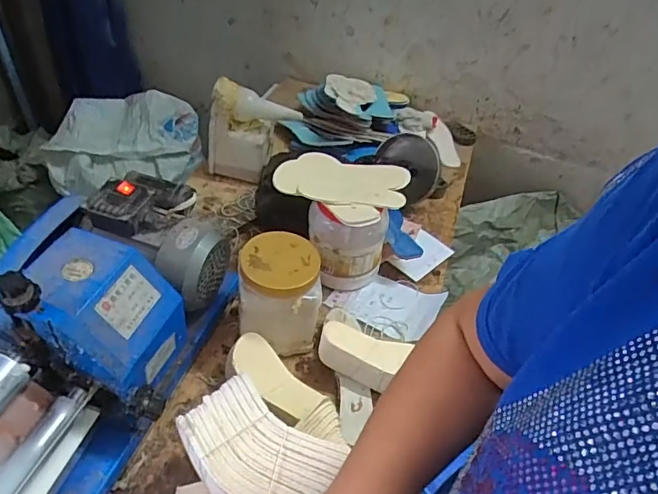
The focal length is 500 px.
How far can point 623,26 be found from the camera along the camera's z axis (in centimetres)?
118.8

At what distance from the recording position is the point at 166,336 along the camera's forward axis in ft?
2.28

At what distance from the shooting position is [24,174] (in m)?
1.47

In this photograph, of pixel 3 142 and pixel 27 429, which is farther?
pixel 3 142

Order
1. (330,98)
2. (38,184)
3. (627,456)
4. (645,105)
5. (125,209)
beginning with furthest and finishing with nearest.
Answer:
(38,184)
(645,105)
(330,98)
(125,209)
(627,456)

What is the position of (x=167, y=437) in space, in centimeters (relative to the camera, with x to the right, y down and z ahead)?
(-22.9, 26.8, 70.9)

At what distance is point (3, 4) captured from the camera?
154.1cm

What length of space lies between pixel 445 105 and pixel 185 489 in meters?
1.12

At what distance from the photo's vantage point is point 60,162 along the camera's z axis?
1407 millimetres

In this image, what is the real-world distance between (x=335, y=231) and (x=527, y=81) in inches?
32.02

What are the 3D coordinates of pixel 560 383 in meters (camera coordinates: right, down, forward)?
(0.105, 0.062, 0.227)

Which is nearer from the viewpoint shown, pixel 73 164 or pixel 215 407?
pixel 215 407

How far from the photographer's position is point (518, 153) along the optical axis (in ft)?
4.58

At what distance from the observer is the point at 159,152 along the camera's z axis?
143.9cm

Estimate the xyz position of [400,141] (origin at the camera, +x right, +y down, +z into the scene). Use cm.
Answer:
(15.3, -22.6, 107.6)

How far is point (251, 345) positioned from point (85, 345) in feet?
0.78

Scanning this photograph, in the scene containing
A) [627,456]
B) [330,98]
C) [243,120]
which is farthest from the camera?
[330,98]

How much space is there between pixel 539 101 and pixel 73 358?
1309mm

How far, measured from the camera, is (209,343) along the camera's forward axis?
0.81 m

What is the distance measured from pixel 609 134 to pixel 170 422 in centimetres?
131.8

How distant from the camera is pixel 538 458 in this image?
20.7 cm

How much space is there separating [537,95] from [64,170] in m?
1.32

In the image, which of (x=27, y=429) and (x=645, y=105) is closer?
(x=27, y=429)
